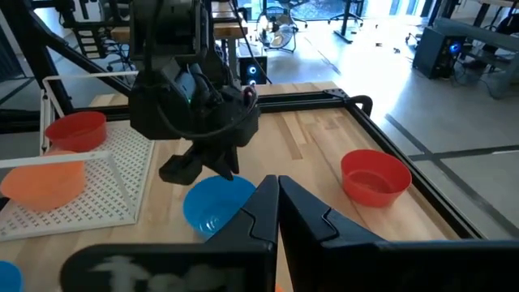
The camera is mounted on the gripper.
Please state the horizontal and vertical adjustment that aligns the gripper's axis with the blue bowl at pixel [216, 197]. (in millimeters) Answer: Move 81 millimeters to the left and 186 millimeters down.
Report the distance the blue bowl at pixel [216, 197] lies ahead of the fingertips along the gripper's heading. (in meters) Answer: About 0.292 meters.
